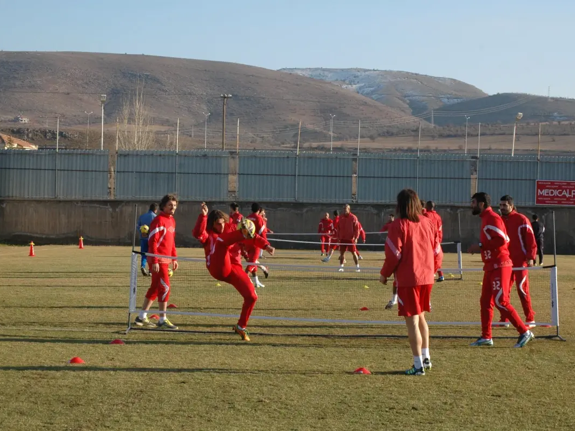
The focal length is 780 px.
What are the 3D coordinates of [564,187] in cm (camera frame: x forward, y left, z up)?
(3910, -1391, 139)

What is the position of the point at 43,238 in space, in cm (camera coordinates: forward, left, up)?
(3949, 1239, -115)

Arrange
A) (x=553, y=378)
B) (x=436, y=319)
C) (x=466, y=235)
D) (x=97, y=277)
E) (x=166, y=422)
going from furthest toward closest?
(x=466, y=235) > (x=97, y=277) > (x=436, y=319) > (x=553, y=378) > (x=166, y=422)

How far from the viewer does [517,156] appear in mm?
39730

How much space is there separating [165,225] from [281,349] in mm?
3086

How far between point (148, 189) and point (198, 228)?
90.4 ft

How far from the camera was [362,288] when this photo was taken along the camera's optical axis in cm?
1837

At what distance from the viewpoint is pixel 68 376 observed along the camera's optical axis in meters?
8.38

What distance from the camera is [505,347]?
10.5 m

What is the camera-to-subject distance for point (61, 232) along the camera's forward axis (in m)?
39.7

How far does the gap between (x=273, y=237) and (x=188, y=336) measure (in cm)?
2915

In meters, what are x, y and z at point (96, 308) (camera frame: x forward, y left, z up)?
(13.95, 3.42, -1.67)

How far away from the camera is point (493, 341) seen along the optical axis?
10.9m

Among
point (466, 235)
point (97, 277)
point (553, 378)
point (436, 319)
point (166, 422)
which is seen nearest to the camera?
point (166, 422)

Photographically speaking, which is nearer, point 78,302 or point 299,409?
point 299,409

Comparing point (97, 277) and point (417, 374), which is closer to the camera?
point (417, 374)

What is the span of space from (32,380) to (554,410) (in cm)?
521

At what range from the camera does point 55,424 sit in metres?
6.55

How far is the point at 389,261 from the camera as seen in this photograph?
8.42m

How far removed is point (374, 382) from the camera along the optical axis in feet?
27.2

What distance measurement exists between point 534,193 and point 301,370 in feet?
108

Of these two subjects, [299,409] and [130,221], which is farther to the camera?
[130,221]

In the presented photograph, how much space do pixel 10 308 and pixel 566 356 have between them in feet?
30.3
